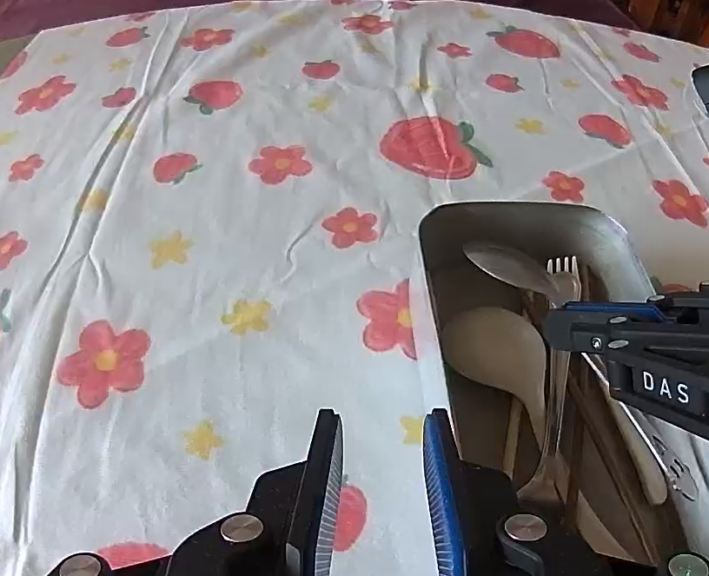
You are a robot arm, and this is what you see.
**Question:** Where along the depth axis is the spot at (244, 421), counting from the camera, in cm? Leave out the unit.
**Answer:** 25.5

**Question:** Find the depth of the spot at (699, 537). (in cm) Leave out the unit.
**Answer:** 19.2

**Question:** Tell me how far into the scene the spot at (51, 461) sits, measured from the camera. (in cm) Leave out the unit.
**Answer:** 23.3

**Question:** Now determine: the spot at (142, 427) or the spot at (67, 159), which is farther from the camera?
**Answer:** spot at (67, 159)

**Question:** distance from camera to the spot at (631, 366), in cm? Leave out the unit.
**Answer:** 14.5

**Question:** Is the spot at (675, 320) more distant from the camera than 40 centimetres?
**Answer:** No.

